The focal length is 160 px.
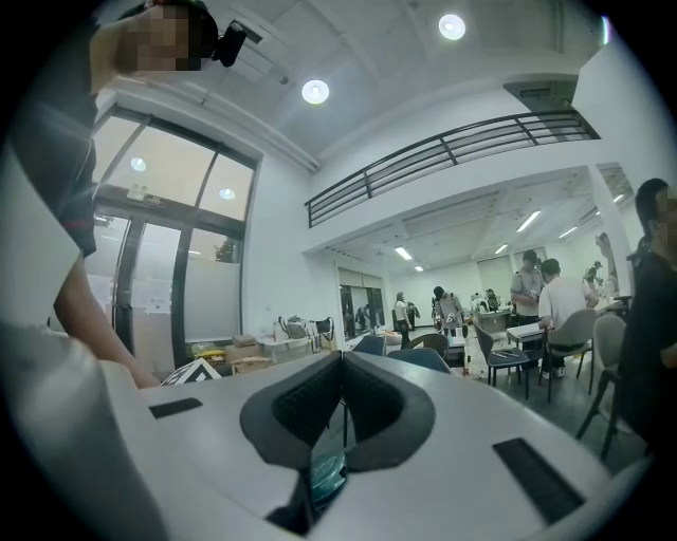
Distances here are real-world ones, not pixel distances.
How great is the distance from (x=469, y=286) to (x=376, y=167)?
614.1cm

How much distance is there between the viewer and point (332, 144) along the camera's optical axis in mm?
3667

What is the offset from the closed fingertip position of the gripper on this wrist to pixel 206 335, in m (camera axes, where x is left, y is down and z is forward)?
(2.253, 1.029, 2.026)

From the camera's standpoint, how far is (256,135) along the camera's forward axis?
2.987m

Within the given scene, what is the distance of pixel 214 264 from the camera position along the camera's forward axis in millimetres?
2450

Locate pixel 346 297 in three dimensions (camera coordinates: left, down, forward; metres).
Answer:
(-0.214, 0.877, 5.377)

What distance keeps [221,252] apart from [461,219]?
5079 millimetres

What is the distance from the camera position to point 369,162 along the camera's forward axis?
10.356 ft

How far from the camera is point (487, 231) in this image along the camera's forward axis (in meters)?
3.478

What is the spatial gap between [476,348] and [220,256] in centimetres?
615.2

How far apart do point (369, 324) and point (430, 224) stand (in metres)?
4.564

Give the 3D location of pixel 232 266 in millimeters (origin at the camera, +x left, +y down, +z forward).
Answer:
(2074, -97, 2724)

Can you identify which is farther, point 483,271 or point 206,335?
point 483,271

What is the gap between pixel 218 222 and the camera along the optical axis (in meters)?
2.535

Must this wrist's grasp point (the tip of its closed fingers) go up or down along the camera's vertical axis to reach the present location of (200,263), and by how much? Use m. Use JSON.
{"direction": "up", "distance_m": 0.196}

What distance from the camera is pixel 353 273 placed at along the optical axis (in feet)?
19.469

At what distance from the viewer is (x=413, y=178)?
255.0 centimetres

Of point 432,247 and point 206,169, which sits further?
point 432,247

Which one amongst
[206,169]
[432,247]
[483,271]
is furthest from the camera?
[483,271]

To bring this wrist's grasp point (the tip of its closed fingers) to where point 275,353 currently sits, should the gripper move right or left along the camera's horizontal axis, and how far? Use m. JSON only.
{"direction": "left", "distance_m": 1.032}

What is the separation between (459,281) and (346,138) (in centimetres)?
682.5

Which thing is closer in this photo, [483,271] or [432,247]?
[432,247]

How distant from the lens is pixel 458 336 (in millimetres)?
1940

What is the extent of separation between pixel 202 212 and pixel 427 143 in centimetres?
447.1

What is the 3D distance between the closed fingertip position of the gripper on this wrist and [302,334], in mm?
2565

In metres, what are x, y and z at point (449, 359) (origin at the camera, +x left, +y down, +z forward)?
(-1.539, 1.247, 1.830)

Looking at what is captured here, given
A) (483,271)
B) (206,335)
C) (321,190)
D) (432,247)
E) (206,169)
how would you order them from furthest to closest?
(483,271) > (432,247) > (321,190) > (206,169) > (206,335)
